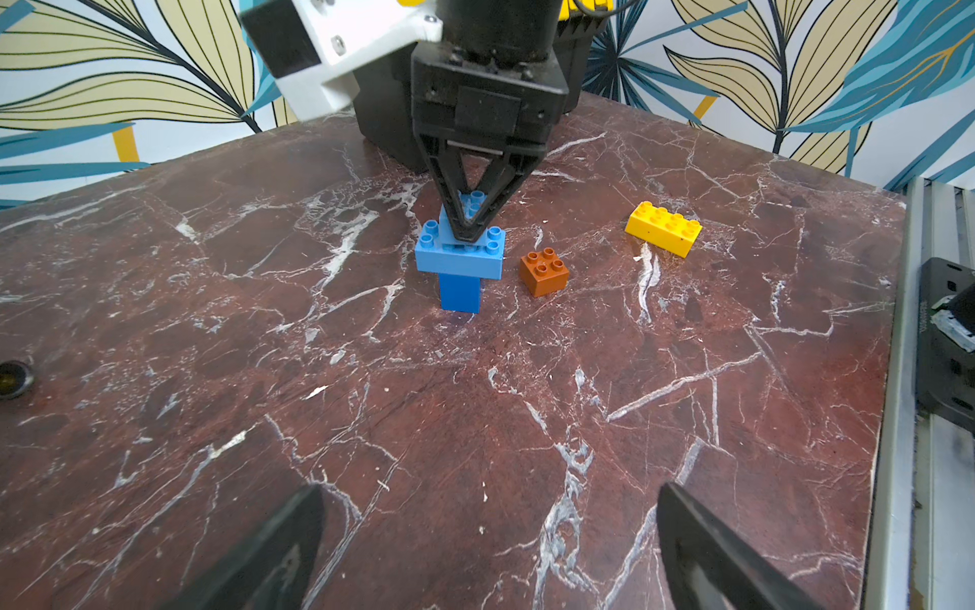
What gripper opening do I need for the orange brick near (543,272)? 3.8 cm
